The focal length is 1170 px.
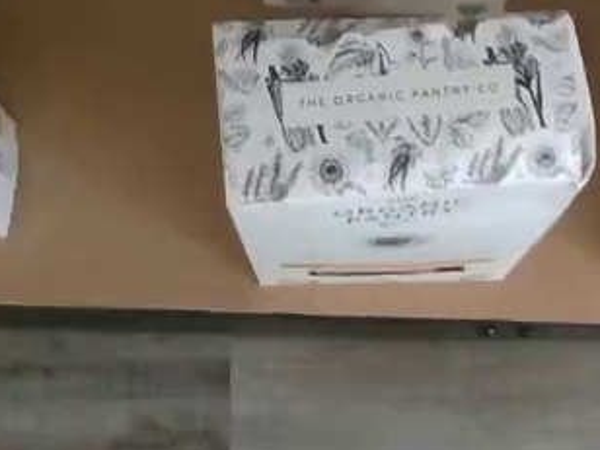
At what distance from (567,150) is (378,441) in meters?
0.277

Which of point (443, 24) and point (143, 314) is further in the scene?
point (143, 314)

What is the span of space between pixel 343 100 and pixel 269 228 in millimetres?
62

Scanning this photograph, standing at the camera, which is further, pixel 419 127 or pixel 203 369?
pixel 203 369

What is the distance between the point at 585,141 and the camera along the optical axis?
38.8 cm

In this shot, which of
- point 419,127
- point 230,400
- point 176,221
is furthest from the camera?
point 230,400

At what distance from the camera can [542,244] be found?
1.860 ft

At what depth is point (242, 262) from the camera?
57.0cm

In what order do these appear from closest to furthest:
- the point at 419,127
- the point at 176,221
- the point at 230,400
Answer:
the point at 419,127
the point at 176,221
the point at 230,400

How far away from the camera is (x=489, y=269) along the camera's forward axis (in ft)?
1.747

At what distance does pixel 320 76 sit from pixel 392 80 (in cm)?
2.4

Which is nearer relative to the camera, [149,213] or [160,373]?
[149,213]

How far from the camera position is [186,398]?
2.064 feet

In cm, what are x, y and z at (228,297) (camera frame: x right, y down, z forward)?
(-3.4, 3.5, 56.7)

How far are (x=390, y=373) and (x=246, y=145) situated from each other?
269mm

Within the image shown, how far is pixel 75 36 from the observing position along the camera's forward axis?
0.594 m

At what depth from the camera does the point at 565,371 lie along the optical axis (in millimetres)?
626

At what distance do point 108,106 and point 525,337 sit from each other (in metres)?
0.250

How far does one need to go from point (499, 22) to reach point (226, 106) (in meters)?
0.094

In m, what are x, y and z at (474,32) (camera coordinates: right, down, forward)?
(0.058, -0.063, 0.390)

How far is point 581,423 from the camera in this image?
2.030 ft

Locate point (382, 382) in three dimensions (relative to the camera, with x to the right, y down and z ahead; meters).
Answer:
(0.045, 0.085, 0.628)

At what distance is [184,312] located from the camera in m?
0.626
